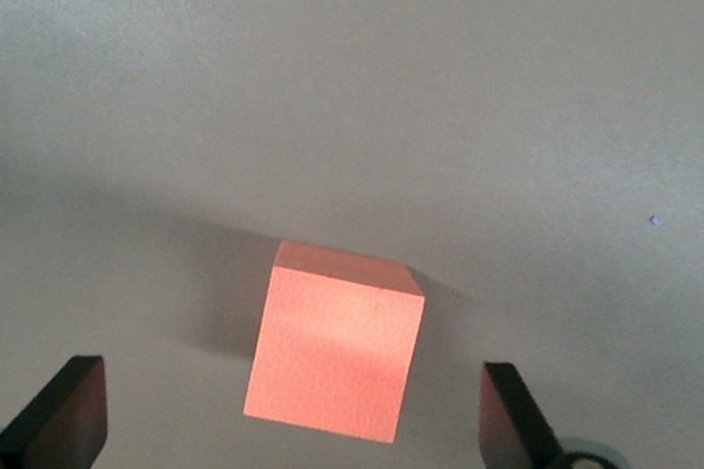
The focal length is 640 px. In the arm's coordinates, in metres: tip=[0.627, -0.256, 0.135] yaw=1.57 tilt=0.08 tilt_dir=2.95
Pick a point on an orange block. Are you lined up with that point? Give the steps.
Orange block: pixel (333, 338)
Where the gripper would land: (304, 313)
Offset right in the picture ~ 0.010 m
Offset up in the picture ~ -0.010 m
Picture right, in the arm's axes = (cos(yaw), sin(yaw)) = (cos(1.57), sin(1.57)) = (0.001, 1.000)
Picture up, in the arm's axes = (-sin(yaw), cos(yaw)) = (-1.000, 0.001)
Move = offset right * picture right + offset up * picture up = 0.010 * (0.001, 1.000) + (-0.010) * (-1.000, 0.001) = (0.010, 0.010) m
Goal = tip + move = (0.627, -0.256) + (0.010, 0.010) = (0.637, -0.246) m
Length of the move = sqrt(0.010**2 + 0.010**2) = 0.014 m
Lined up (within 0.02 m)? 0.014 < 0.02, so yes
